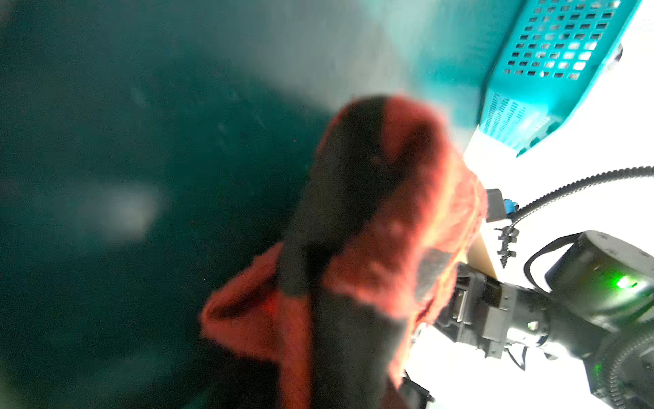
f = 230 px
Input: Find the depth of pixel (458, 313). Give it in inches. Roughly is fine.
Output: ~9 inches
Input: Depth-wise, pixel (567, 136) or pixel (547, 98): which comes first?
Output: pixel (547, 98)
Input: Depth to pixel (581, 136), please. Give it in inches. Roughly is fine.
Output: ~18 inches
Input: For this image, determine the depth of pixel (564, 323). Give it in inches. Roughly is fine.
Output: ~9 inches
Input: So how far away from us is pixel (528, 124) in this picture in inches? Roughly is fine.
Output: ~14 inches
